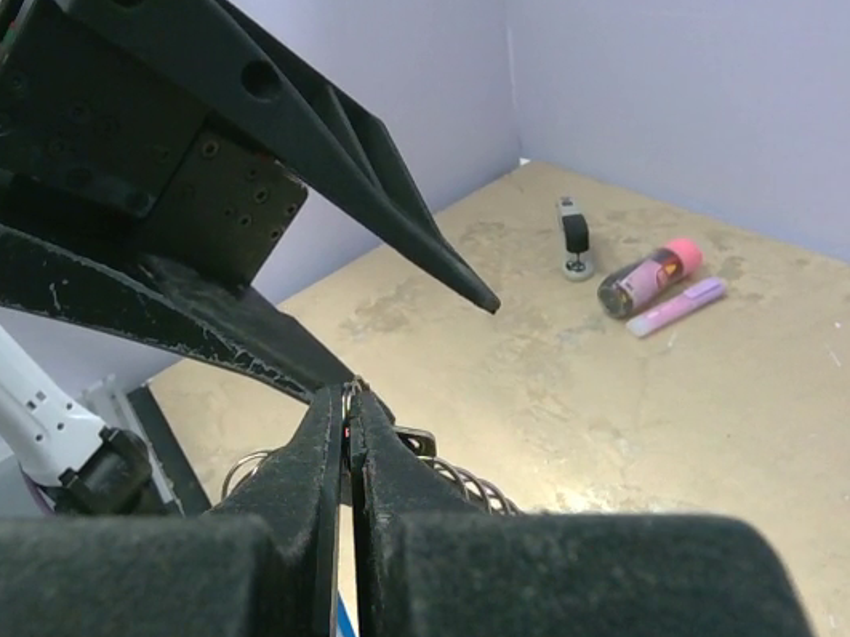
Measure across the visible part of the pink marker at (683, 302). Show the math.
Actual size ≈ 12.0 cm
Edges: (629, 330), (722, 283)
Size in the image = √((722 − 629)² + (330 − 283)²) = 104 px
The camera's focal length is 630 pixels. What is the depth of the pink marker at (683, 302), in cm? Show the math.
Depth = focal length × actual size / size in the image = 630 × 12.0 / 104 = 72.7 cm
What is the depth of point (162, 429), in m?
0.771
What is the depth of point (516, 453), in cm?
60.8
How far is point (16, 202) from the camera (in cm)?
15.5
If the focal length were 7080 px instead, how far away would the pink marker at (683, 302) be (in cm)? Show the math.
Depth = focal length × actual size / size in the image = 7080 × 12.0 / 104 = 816.9 cm
